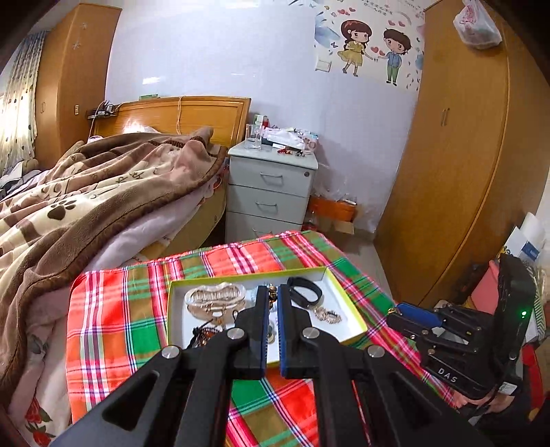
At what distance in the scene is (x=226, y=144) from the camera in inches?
47.46

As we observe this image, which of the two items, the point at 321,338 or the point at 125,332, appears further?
the point at 125,332

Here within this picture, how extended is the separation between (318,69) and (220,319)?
1398 millimetres

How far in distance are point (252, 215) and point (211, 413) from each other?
100.7cm

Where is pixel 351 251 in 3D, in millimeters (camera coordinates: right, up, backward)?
(547, -100, -1385)

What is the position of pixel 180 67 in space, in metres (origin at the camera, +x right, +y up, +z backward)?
(-0.659, 1.223, -1.056)

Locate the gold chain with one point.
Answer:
(271,295)

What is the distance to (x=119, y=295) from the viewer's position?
0.277m

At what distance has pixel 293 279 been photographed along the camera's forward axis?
0.369m

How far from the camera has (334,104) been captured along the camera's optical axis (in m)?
1.089

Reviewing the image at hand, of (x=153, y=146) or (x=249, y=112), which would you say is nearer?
(x=153, y=146)

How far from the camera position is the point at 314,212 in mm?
1206

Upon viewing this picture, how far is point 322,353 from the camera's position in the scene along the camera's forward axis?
0.208 feet

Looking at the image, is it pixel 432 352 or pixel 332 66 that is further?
pixel 332 66

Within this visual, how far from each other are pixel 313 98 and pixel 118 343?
1427mm

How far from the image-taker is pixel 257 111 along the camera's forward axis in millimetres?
1198

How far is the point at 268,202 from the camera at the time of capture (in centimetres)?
98.9

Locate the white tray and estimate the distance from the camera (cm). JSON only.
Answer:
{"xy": [347, 303], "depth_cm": 32.6}

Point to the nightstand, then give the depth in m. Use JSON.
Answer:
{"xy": [271, 179], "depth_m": 0.928}

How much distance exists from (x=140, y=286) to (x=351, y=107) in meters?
1.388
